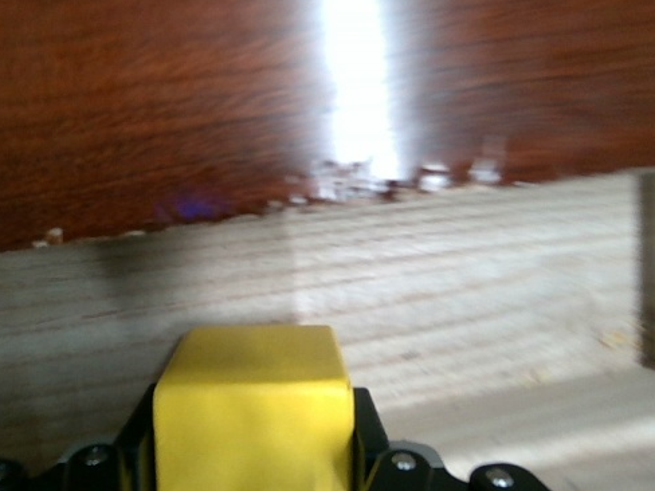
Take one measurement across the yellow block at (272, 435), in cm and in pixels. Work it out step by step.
Real span ≈ 4.9 cm
Edges: (156, 435), (350, 435)
Span in the image = 350 - 156 = 194 px
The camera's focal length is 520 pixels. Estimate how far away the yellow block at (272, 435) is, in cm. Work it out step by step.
Distance from the camera = focal length * real span / span in the image = 520 * 4.9 / 194 = 13.1 cm
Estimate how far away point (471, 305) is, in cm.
20.9
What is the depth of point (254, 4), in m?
0.102
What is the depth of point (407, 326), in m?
0.206
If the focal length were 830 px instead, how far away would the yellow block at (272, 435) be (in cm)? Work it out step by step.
Distance from the camera = focal length * real span / span in the image = 830 * 4.9 / 194 = 21.0 cm
